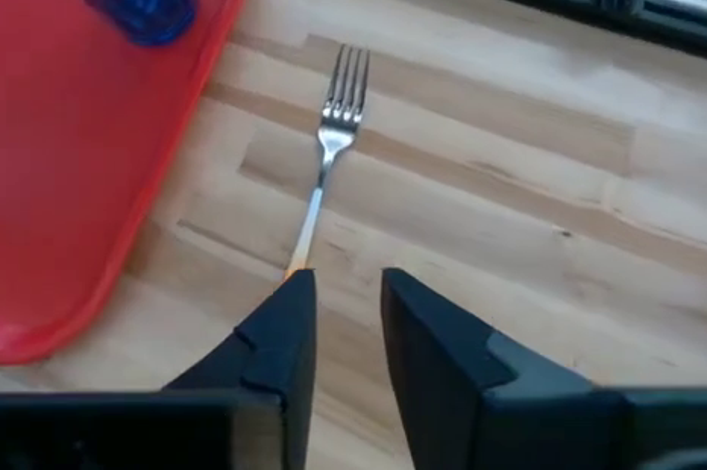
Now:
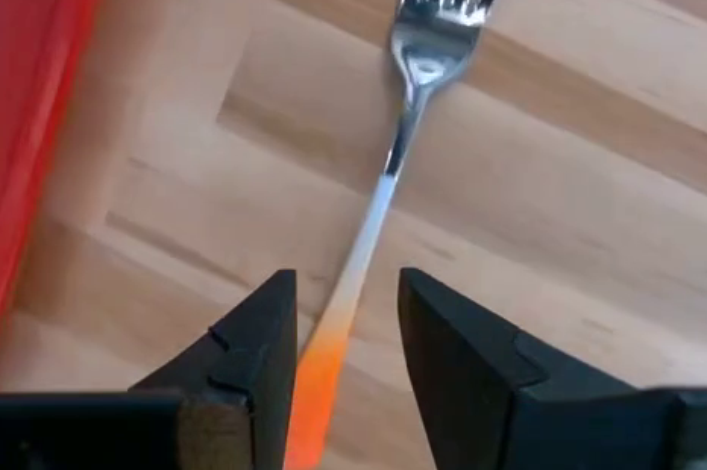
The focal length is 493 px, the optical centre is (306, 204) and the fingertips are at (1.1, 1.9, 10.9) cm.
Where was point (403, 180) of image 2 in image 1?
[326, 195]
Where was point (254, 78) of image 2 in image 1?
[255, 152]
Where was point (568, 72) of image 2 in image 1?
[399, 142]
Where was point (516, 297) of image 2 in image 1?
[391, 251]
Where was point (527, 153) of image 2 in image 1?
[385, 180]
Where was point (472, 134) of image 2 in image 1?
[358, 172]
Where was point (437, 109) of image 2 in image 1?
[340, 162]
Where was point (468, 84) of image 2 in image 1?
[354, 150]
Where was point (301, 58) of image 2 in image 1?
[277, 142]
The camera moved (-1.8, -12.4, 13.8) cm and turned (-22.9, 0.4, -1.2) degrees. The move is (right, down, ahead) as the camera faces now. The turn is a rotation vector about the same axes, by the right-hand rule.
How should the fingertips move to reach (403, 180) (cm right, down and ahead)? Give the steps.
Match in image 1: (326, 195)
Lens distortion: small
With the camera's turn undone = (326, 195) rotated by (22.9, -0.4, 1.2) degrees = (327, -14)
Disparity in y = -14 − 180 = -194 px
Pixels from centre = -14 − 204 = -218 px
Depth = (focal length × move down − pixels from centre × move ahead) / disparity = (493 × (-12.4) − (-218) × 13.8) / (-194) = (-6113.2 − (-3008.4)) / (-194) = -3104.8 / (-194) = 16.0 cm
Right of the camera = (x − centre x) × depth / focal length = (403 − 306) × 16.0 / 493 = 3.1 cm
Down from the camera = (y − centre y) × depth / focal length = (180 − 204) × 16.0 / 493 = -0.8 cm
From the fingertips = (right, down, depth) − fingertips = (3.1, -0.8, 16.0) − (1.1, 1.9, 10.9) = (2.0, -2.7, 5.1) cm
Between the fingers? no
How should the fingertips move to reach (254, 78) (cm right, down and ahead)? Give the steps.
Match in image 1: (255, 152)
Lens distortion: small
With the camera's turn undone = (255, 152) rotated by (22.9, -0.4, 1.2) degrees = (248, -70)
Disparity in y = -70 − 78 = -148 px
Pixels from centre = -70 − 204 = -274 px
Depth = (focal length × move down − pixels from centre × move ahead) / disparity = (493 × (-12.4) − (-274) × 13.8) / (-148) = (-6113.2 − (-3781.2)) / (-148) = -2332 / (-148) = 15.8 cm
Right of the camera = (x − centre x) × depth / focal length = (254 − 306) × 15.8 / 493 = -1.7 cm
Down from the camera = (y − centre y) × depth / focal length = (78 − 204) × 15.8 / 493 = -4.0 cm
From the fingertips = (right, down, depth) − fingertips = (-1.7, -4.0, 15.8) − (1.1, 1.9, 10.9) = (-2.8, -5.9, 4.9) cm
Between the fingers? no
